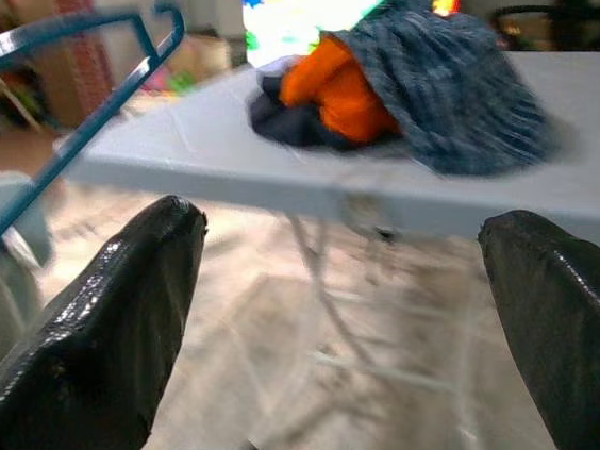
Out of the surface at (368, 214) and the surface at (299, 233), which is closer in? Format: JSON
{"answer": "surface at (368, 214)"}
In three-dimensional space, how far apart are the surface at (231, 427) and the surface at (390, 22) (cm)? A rough figure will do. Format: JSON
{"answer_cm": 88}
How much farther from the camera is the surface at (231, 427) than the surface at (193, 147) (cm)? A rough figure will do. Format: JSON
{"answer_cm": 49}
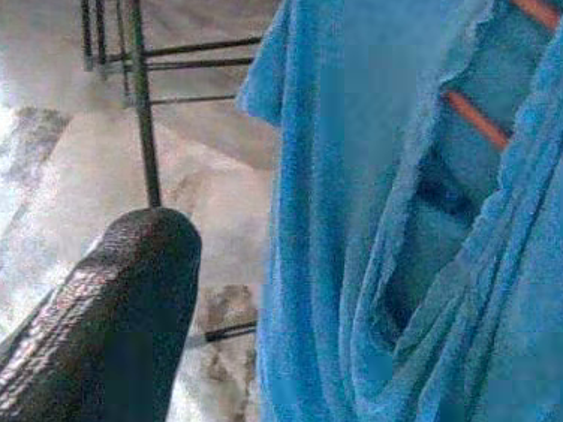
Out of the surface at (47, 228) and the surface at (295, 166), which is closer in? Format: JSON
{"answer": "surface at (295, 166)"}
In three-dimensional space, how far apart are the surface at (295, 166) and the surface at (11, 340) (cm)? A rough figure will do. Format: JSON
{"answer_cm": 44}
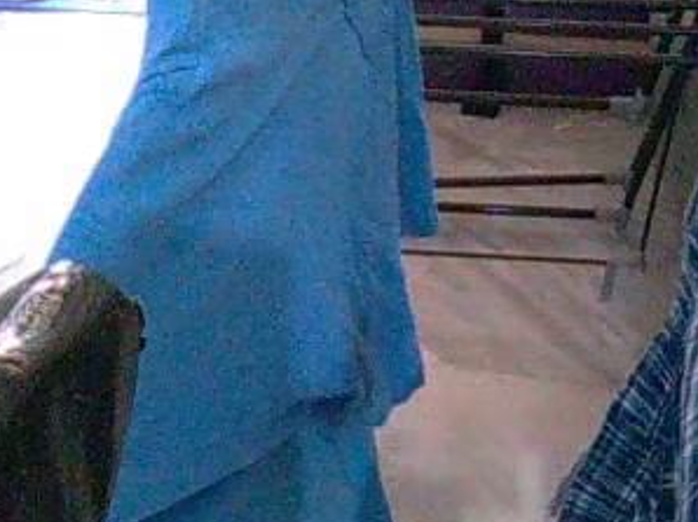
Out of the surface at (207, 78) and the surface at (73, 298), which is closer in? Format: JSON
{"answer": "surface at (73, 298)"}
In three-dimensional space, how far apart are the surface at (104, 169) and the surface at (207, 78) (cm)? A rough figure will do. Format: JSON
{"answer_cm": 4}
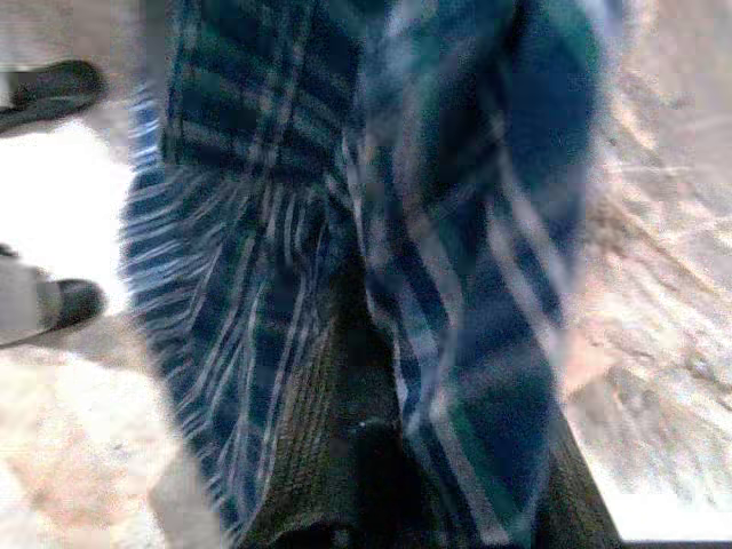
Out of the surface at (40, 111) and the surface at (726, 376), which is closer in? Format: JSON
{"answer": "surface at (40, 111)"}
In three-dimensional space, how far apart are the surface at (708, 254) and the surface at (40, 111) (cm)? A rough figure will do. Format: JSON
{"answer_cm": 135}
